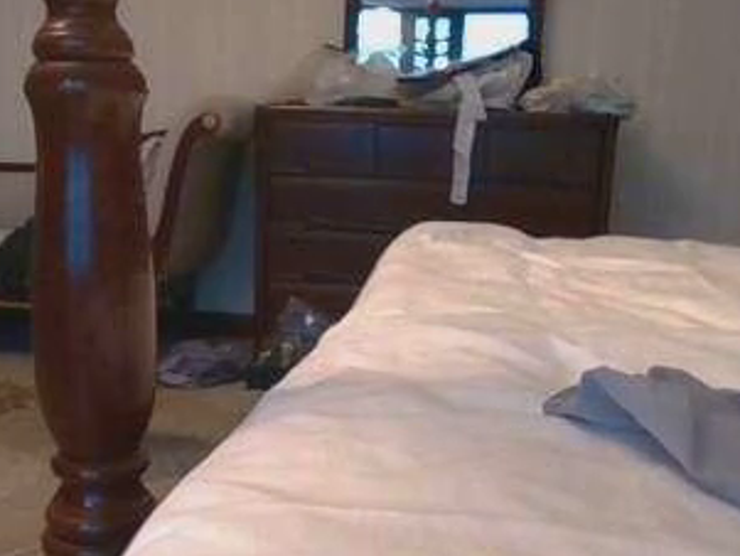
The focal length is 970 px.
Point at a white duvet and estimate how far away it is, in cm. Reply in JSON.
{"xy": [399, 527], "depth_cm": 39.4}
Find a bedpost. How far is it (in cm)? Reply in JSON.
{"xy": [94, 296], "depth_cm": 73.2}
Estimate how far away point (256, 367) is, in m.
3.182
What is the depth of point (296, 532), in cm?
38.7
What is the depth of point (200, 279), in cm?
381.4
